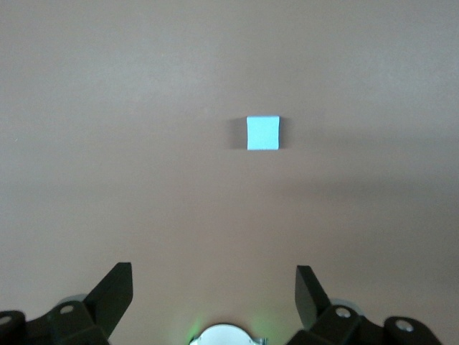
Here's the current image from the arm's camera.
> Width of the light blue block at (262, 127) please.
5.8 centimetres
> What depth does the camera see the light blue block at (262, 127) at?
52.4 centimetres
